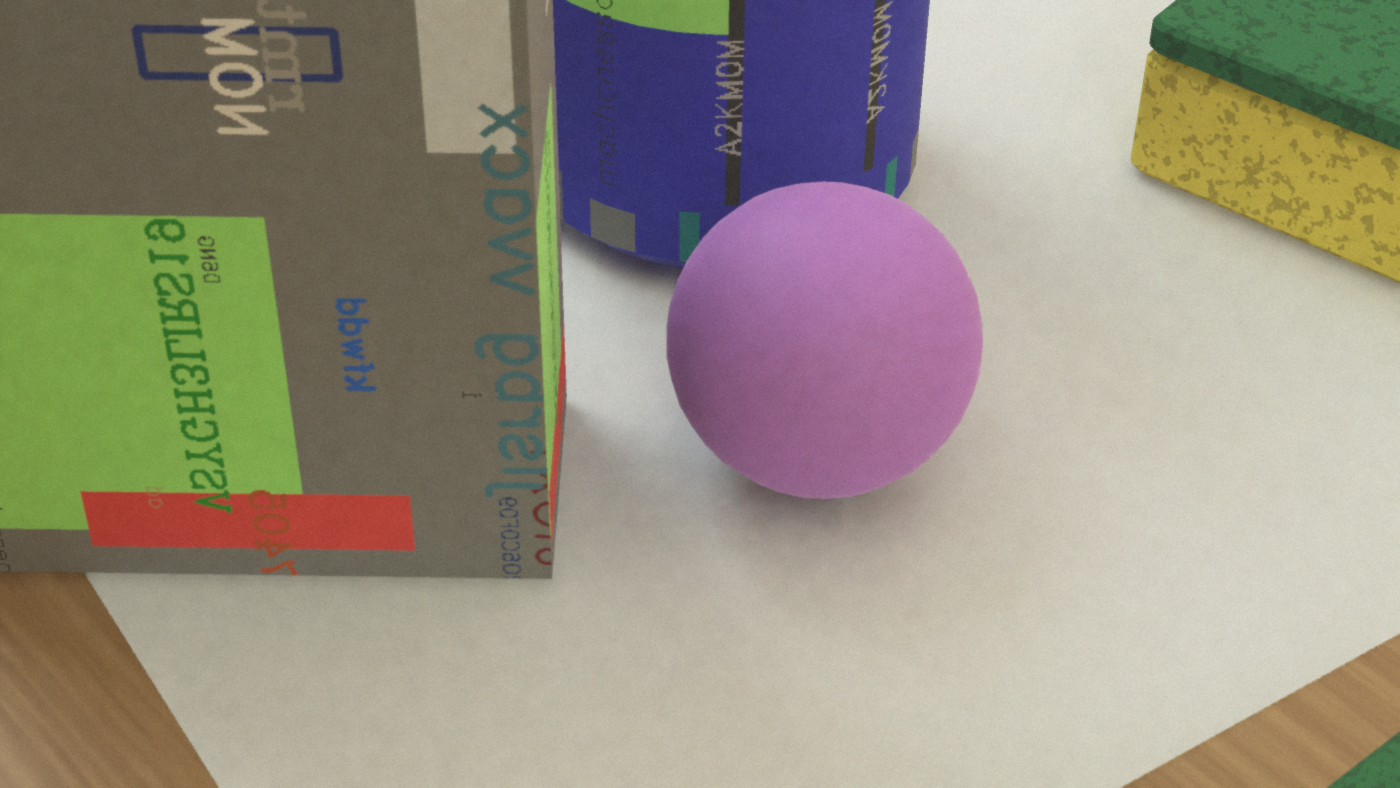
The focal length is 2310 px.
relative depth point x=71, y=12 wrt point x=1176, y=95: -12.2 cm.
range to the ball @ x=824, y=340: 31.0 cm.
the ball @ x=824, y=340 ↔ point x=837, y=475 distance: 2.1 cm.
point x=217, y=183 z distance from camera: 28.2 cm.
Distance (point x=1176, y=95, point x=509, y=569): 14.5 cm.
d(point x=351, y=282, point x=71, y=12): 4.8 cm.
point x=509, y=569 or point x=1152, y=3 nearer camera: Point x=509, y=569.
